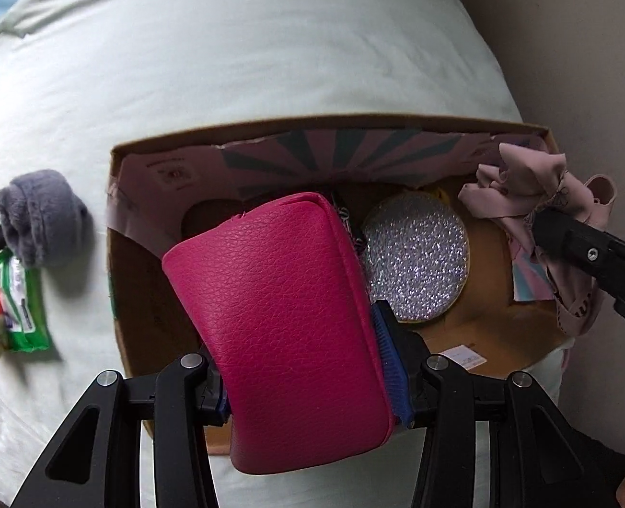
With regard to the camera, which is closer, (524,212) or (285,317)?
(285,317)

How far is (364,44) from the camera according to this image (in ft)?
0.775

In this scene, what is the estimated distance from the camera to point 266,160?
14.4 cm

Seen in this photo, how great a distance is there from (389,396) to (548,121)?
19.10 inches

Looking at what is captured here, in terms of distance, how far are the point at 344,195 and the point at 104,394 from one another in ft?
0.583

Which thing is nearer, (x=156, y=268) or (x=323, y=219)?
(x=323, y=219)

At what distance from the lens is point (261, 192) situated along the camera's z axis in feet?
0.606

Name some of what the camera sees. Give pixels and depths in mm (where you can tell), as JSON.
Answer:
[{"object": "magenta leather pouch", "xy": [287, 322], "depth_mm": 89}, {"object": "open cardboard box", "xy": [316, 128], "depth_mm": 127}, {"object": "pale green sheet", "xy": [220, 58], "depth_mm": 213}, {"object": "pink cloth", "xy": [536, 197], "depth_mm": 115}, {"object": "green packet", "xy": [23, 307]}, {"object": "beige wall", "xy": [603, 34]}]

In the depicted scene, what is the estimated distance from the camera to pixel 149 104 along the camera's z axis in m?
0.199

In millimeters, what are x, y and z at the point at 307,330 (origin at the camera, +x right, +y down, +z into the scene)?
(-1, 24, 89)

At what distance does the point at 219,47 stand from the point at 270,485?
0.379 m

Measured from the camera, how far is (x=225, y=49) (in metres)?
0.215

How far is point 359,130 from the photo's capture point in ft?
0.440

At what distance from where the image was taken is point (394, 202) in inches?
7.94

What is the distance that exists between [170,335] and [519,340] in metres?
0.223

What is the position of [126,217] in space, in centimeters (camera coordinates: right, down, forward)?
(-9.5, -1.7, 12.8)

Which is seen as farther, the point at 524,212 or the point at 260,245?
the point at 524,212

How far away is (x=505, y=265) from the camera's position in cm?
22.3
